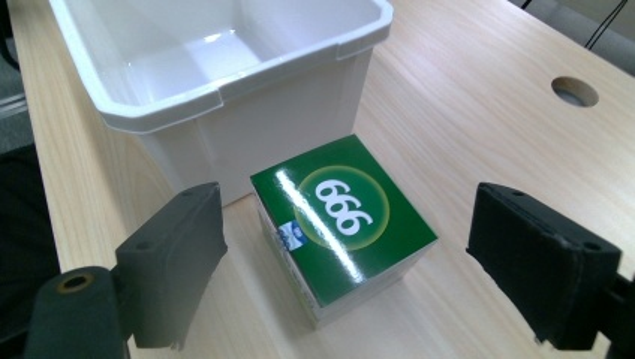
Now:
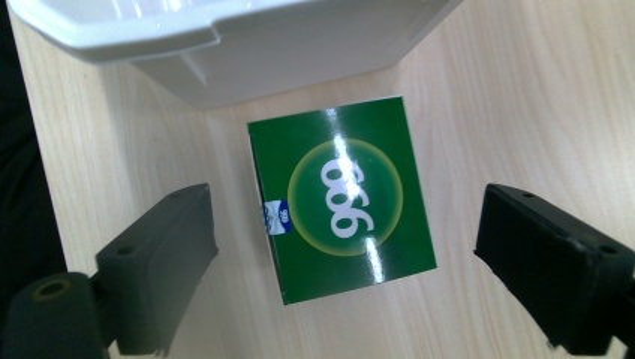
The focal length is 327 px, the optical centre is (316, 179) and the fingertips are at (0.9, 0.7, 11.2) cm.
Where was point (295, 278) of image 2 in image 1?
[323, 279]
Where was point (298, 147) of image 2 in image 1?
[292, 181]
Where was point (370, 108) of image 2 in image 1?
[337, 144]
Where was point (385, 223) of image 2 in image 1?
[380, 217]
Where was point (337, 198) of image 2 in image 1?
[335, 207]
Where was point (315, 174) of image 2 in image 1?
[311, 195]
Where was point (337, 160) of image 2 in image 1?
[325, 182]
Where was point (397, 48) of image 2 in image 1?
[342, 119]
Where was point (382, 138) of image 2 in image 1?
[354, 160]
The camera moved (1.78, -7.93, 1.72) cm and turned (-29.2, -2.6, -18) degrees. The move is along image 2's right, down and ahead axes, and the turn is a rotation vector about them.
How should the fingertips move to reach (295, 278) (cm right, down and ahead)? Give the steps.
In image 1: (323, 279)
Lens distortion: small
With the camera's turn undone = (323, 279) rotated by (29.2, 2.6, 18) degrees = (333, 111)
Disparity in y = 111 - 278 = -167 px
Pixels from centre = 111 - 179 = -68 px
Depth = (focal length * move down - pixels from centre * move ahead) / disparity = (327 * (-7.93) - (-68) * 1.72) / (-167) = (-2593.11 - (-116.96)) / (-167) = -2476.15 / (-167) = 14.8 cm
Right of the camera = (x - centre x) * depth / focal length = (295 - 316) * 14.8 / 327 = -1.0 cm
Down from the camera = (y - centre y) * depth / focal length = (278 - 179) * 14.8 / 327 = 4.5 cm
Offset = (right, down, depth) - fingertips = (-1.0, 4.5, 14.8) - (0.9, 0.7, 11.2) = (-1.9, 3.8, 3.6) cm
Between the fingers? no
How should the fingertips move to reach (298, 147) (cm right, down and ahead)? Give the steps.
In image 1: (292, 181)
Lens distortion: small
With the camera's turn undone = (292, 181) rotated by (29.2, 2.6, 18) degrees = (334, -4)
Disparity in y = -4 - 147 = -151 px
Pixels from centre = -4 - 179 = -183 px
Depth = (focal length * move down - pixels from centre * move ahead) / disparity = (327 * (-7.93) - (-183) * 1.72) / (-151) = (-2593.11 - (-314.76)) / (-151) = -2278.35 / (-151) = 15.1 cm
Right of the camera = (x - centre x) * depth / focal length = (298 - 316) * 15.1 / 327 = -0.8 cm
Down from the camera = (y - centre y) * depth / focal length = (147 - 179) * 15.1 / 327 = -1.5 cm
Offset = (right, down, depth) - fingertips = (-0.8, -1.5, 15.1) - (0.9, 0.7, 11.2) = (-1.7, -2.2, 3.9) cm
Between the fingers? no
